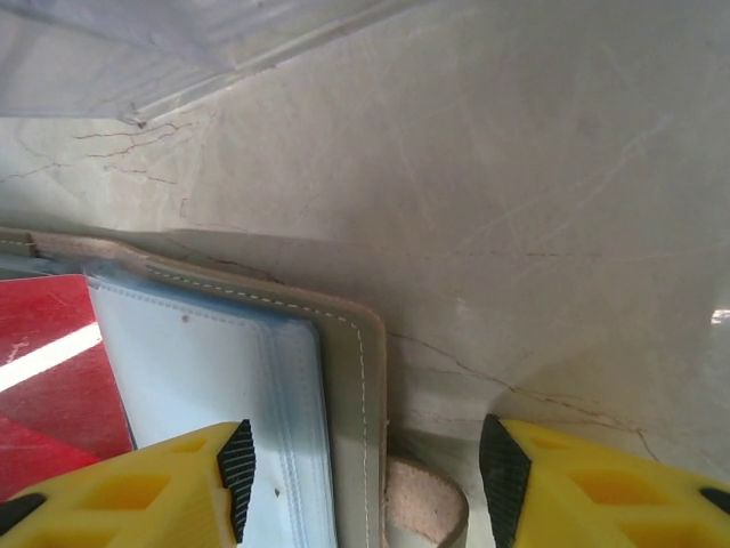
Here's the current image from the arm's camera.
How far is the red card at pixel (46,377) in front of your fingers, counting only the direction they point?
3.3 cm

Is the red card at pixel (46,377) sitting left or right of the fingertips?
left

